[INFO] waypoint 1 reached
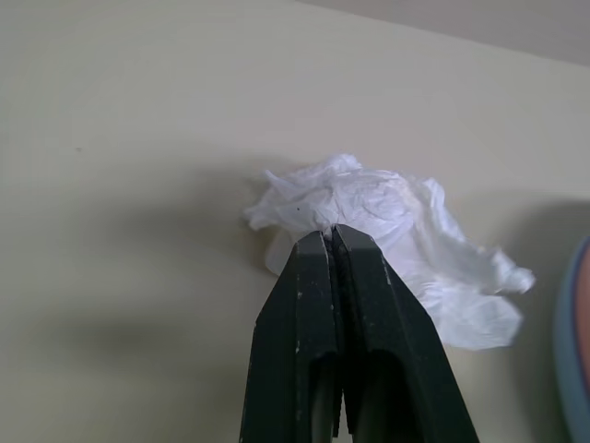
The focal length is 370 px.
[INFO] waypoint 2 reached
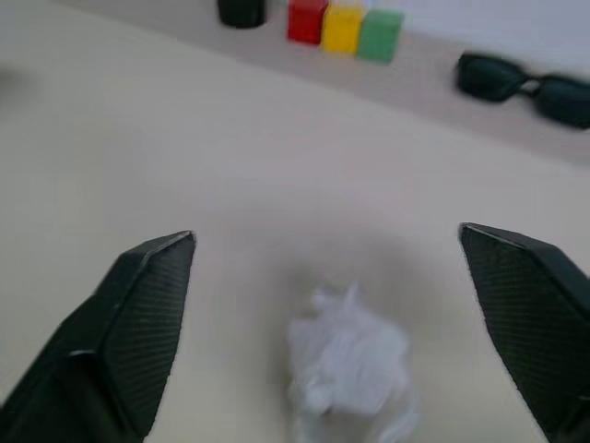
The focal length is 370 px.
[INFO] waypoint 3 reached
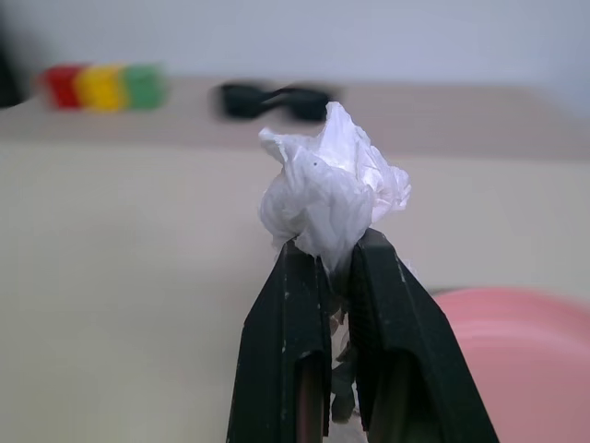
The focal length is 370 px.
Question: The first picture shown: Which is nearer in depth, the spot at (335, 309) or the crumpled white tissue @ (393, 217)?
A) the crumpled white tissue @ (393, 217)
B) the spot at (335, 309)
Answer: B

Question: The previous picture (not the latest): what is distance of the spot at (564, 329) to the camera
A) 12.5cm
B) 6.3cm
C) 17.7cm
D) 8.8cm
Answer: B

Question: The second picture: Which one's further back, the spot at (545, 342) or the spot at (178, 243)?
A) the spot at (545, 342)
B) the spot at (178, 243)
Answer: B

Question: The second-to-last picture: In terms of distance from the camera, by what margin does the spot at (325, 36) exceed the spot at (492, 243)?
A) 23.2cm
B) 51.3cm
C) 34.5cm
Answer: C

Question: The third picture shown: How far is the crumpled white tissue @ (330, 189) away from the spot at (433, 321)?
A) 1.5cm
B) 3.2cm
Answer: B

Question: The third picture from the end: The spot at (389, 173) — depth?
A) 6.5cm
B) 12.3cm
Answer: B

